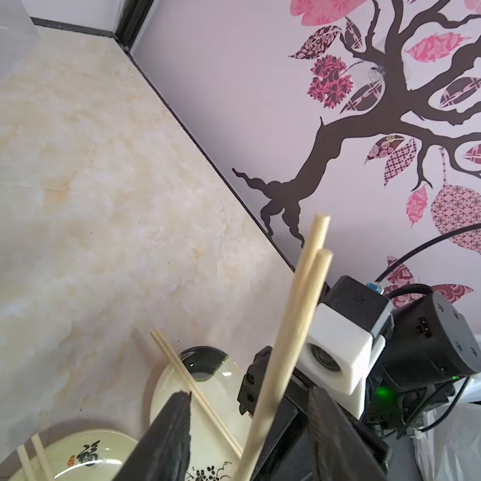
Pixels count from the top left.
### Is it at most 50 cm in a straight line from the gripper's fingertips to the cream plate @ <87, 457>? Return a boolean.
True

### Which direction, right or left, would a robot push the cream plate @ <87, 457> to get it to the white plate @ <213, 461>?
right

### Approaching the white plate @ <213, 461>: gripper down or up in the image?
down

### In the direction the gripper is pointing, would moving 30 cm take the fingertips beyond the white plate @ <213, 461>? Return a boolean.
True

